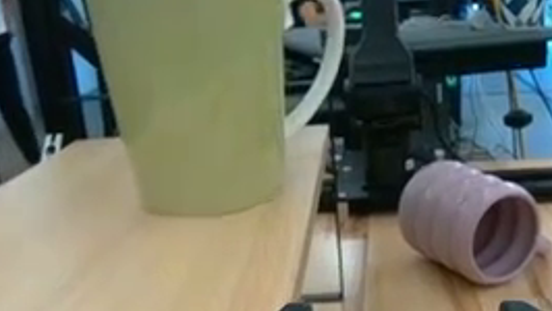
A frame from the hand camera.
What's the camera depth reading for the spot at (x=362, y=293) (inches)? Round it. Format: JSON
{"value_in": 22}

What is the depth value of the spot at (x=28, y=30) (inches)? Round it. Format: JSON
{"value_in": 30}

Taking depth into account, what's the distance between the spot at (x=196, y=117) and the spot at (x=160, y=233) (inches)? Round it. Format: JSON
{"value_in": 2}

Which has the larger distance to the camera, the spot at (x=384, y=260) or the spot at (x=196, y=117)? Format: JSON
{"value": "spot at (x=384, y=260)"}

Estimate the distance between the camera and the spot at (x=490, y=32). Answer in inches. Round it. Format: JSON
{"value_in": 47}

